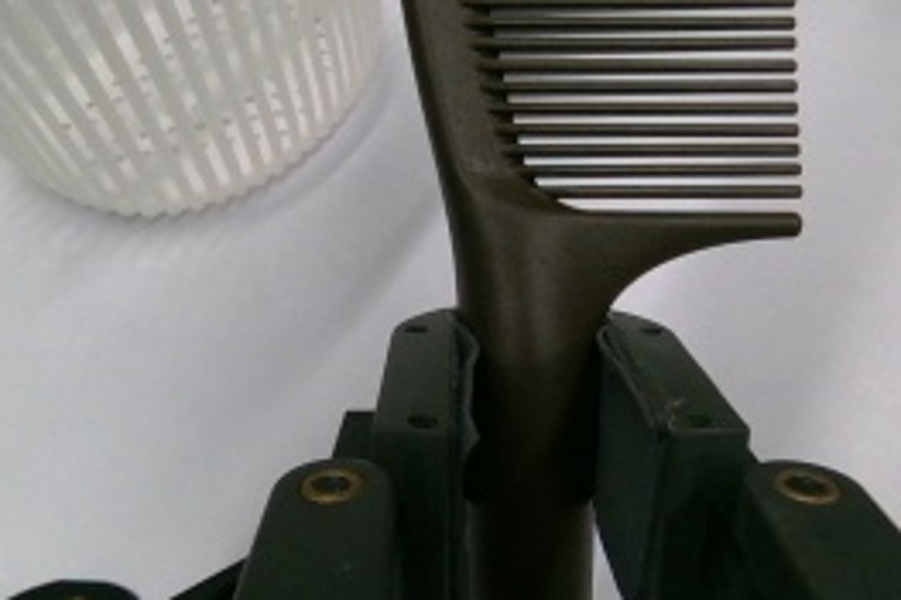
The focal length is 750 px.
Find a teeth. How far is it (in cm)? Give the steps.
Location: (618, 46)
Edges: (484, 85), (796, 85)
Span in pixels = 796 − 484 = 312 px
True span ≈ 4.3 cm
Distance from the camera = focal length × true span ÷ span in pixels = 750 × 4.3 ÷ 312 = 10.3 cm
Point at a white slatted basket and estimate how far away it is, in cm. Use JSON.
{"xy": [155, 77], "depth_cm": 16.9}
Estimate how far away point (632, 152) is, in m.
0.101
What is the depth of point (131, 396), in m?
0.190
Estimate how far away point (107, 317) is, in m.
0.200
